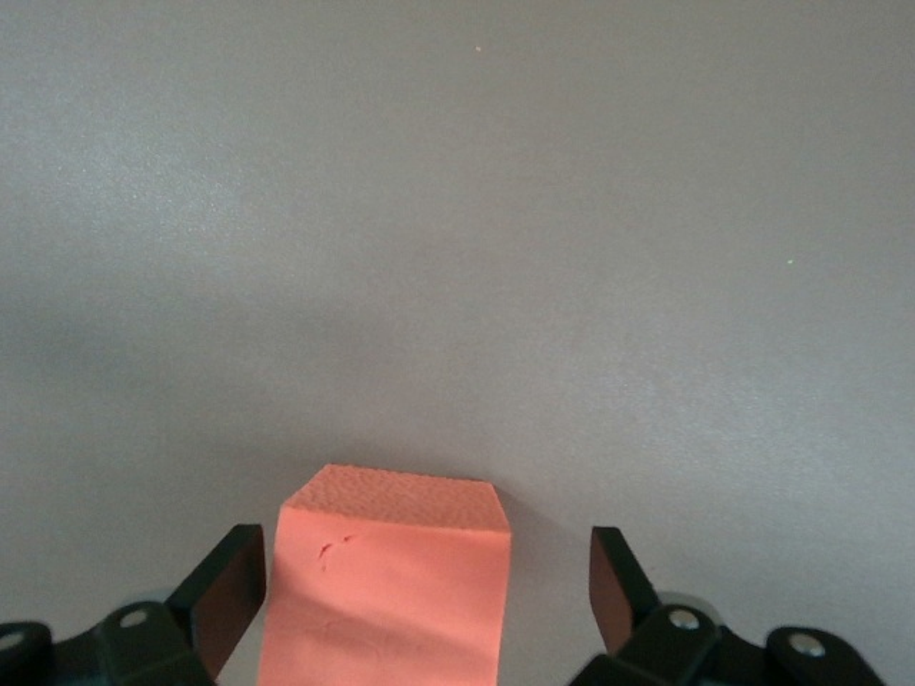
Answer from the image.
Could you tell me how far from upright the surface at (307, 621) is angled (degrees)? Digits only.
89
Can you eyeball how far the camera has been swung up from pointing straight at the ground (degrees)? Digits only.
3
